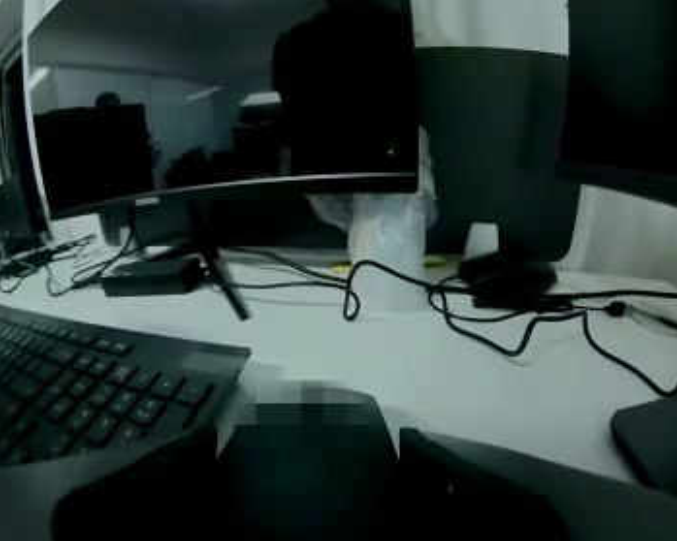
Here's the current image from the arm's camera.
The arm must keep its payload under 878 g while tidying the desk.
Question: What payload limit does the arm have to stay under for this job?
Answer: 878 g

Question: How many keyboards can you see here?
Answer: One

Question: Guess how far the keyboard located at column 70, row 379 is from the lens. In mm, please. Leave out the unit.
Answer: 136

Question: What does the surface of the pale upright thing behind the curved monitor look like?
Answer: Crinkled, like wrinkled plastic

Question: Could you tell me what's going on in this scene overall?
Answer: It shows a white office desk with dark computer screens and other computer gear on it. Black cables run loosely across the surface, and a pale upright object stands behind the curved screen. Dark parts of the gripper fill the bottom of the view.

